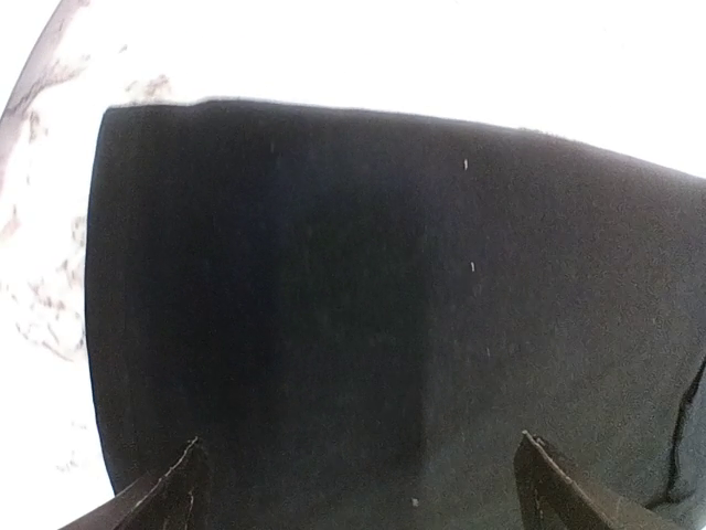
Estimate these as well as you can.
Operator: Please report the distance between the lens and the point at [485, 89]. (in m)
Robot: 0.164m
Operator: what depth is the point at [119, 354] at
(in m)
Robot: 0.137m
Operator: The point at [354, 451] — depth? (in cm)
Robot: 15.8cm
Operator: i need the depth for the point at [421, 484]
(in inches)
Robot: 6.5in
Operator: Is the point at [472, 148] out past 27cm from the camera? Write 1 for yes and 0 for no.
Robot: 0
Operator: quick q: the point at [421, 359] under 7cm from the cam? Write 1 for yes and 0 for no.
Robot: 0
